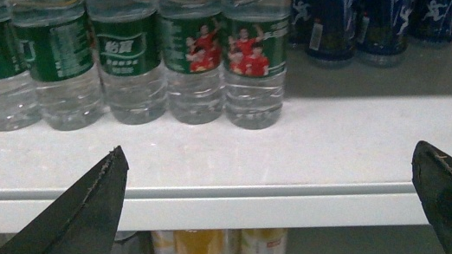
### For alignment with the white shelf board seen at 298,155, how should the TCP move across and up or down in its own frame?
4.8cm right / 14.9cm down

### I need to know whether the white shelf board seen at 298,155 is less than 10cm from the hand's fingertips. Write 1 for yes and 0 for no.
0

